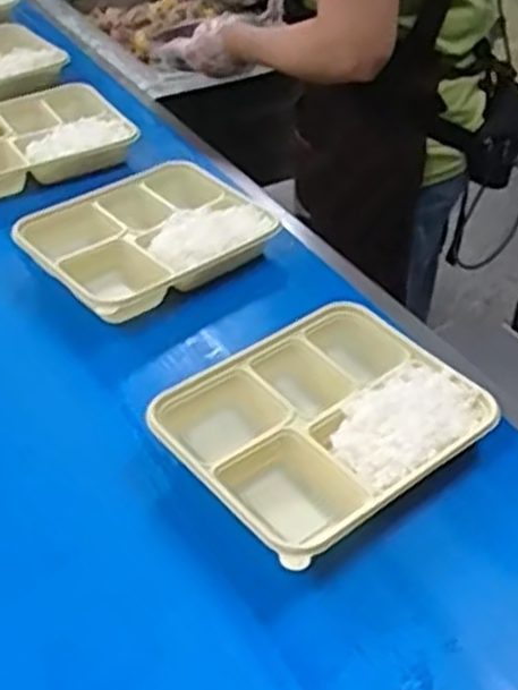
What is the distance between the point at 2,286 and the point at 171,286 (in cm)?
20.4

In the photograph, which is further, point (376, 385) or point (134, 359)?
point (134, 359)

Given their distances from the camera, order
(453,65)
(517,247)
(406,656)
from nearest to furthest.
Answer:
1. (406,656)
2. (453,65)
3. (517,247)

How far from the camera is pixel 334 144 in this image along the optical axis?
1.203 metres

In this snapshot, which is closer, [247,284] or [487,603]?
[487,603]

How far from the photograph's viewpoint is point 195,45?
1.156 meters

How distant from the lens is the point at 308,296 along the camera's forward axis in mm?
943

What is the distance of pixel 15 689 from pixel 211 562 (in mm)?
166

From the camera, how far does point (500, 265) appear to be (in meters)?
2.284

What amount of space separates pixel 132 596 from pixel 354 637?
17.2 cm

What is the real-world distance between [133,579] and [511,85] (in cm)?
84.8

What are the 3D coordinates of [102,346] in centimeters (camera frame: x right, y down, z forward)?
(-15.5, 0.1, 86.6)

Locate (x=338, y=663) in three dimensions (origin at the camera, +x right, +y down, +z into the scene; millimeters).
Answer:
(55, 221, 617)

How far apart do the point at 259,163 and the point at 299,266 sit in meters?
0.658

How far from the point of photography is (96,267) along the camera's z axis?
935 mm

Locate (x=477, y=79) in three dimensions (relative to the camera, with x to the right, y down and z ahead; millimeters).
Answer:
(284, -344, 1138)

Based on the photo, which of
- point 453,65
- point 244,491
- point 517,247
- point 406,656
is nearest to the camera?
point 406,656

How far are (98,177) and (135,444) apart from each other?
0.454 meters

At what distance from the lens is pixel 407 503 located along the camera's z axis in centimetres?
70.0

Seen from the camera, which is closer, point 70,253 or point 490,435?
point 490,435

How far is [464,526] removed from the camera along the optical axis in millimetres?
697

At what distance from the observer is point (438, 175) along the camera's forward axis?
46.22 inches

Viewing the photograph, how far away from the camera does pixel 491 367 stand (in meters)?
1.018
